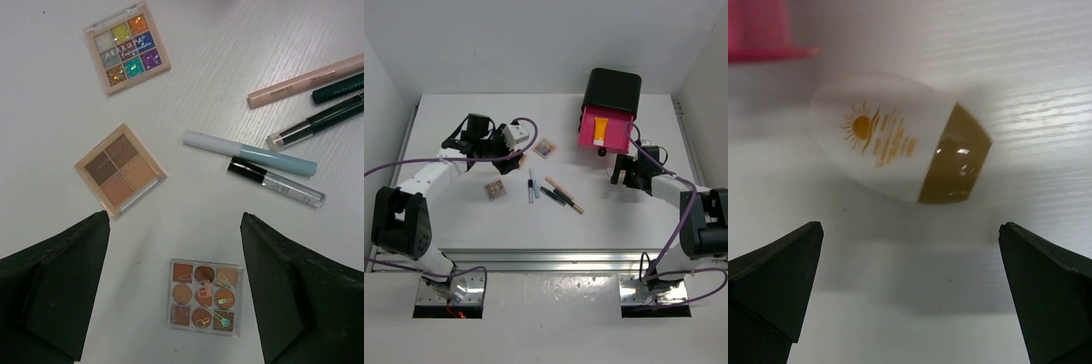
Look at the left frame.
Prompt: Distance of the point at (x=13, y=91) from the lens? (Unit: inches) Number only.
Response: 12.6

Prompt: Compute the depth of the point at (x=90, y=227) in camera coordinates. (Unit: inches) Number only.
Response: 4.9

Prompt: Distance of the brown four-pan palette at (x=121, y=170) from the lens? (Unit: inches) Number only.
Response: 11.6

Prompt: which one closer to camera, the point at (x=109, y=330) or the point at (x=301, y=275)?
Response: point at (x=301, y=275)

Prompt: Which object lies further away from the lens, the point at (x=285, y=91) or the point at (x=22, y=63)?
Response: point at (x=22, y=63)

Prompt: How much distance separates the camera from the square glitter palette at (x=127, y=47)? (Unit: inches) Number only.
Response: 11.6

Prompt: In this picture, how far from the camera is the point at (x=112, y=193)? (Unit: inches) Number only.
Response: 11.7

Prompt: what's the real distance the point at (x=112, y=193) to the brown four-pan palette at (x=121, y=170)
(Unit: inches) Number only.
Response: 1.0

